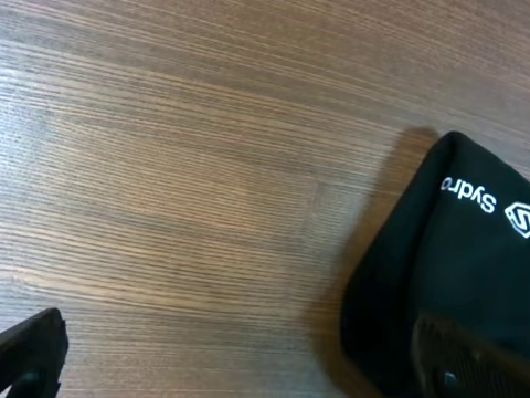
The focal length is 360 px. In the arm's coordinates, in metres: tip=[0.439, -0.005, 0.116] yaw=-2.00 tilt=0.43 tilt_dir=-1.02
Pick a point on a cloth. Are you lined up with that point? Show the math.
Cloth: at (478, 258)
Spot straight below the gripper: (188, 234)
Error right in the picture ~ 0.182 m
Error up in the picture ~ -0.016 m
Picture right, in the arm's axes = (cos(yaw), sin(yaw)) = (cos(-2.00), sin(-2.00)) = (-0.416, -0.909)
Picture up, in the arm's axes = (-sin(yaw), cos(yaw)) = (0.909, -0.416)
Move = error right * picture right + error up * picture up = 0.182 * (-0.416, -0.909) + (-0.016) * (0.909, -0.416) = (-0.090, -0.159) m
Goal = tip + move = (0.439, -0.005) + (-0.090, -0.159) = (0.349, -0.164) m
Length of the move = sqrt((-0.090)**2 + (-0.159)**2) = 0.183 m
Lined up (within 0.02 m)? 0.183 >= 0.02, so no
